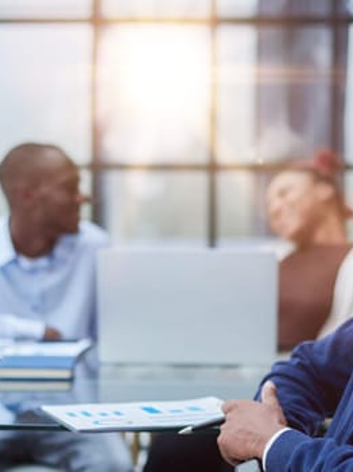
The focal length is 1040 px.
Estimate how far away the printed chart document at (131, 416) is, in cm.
206.2
